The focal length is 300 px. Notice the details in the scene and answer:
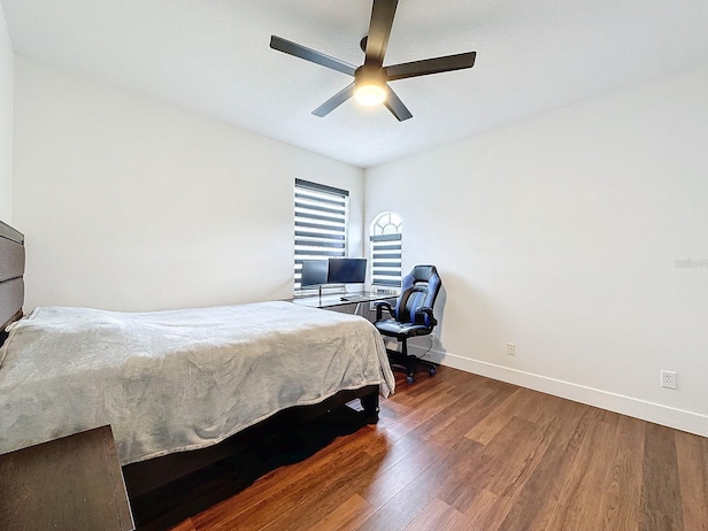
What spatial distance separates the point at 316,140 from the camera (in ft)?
11.8

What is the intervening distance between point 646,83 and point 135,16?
3.71 metres

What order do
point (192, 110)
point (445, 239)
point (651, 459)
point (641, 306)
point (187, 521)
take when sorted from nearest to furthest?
point (187, 521) → point (651, 459) → point (641, 306) → point (192, 110) → point (445, 239)

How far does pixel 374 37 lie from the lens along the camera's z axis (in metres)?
1.67

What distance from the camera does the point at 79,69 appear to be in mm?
2289

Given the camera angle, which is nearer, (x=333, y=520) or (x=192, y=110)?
(x=333, y=520)

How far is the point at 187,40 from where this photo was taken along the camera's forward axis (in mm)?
1996

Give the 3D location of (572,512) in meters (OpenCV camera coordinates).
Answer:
(1.08, 1.22, 1.53)

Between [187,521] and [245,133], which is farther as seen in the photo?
[245,133]

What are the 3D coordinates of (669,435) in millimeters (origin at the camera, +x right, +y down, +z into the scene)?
(2269, 1220, 2223)

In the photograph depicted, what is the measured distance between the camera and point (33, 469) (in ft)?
2.84

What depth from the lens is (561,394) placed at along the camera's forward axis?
2838 mm

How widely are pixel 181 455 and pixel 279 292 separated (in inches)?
90.2

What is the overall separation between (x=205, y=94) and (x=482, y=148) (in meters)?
2.83

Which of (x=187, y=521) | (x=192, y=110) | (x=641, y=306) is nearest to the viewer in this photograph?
(x=187, y=521)

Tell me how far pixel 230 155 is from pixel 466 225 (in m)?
2.72

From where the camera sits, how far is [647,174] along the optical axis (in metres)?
2.43

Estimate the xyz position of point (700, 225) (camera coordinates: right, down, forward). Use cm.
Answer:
(251, -29, 223)

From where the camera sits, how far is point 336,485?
167 centimetres

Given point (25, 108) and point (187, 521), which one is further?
point (25, 108)

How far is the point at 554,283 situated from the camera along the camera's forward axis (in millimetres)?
2898

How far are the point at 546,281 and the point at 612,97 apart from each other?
1650mm

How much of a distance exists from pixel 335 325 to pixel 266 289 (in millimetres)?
1656
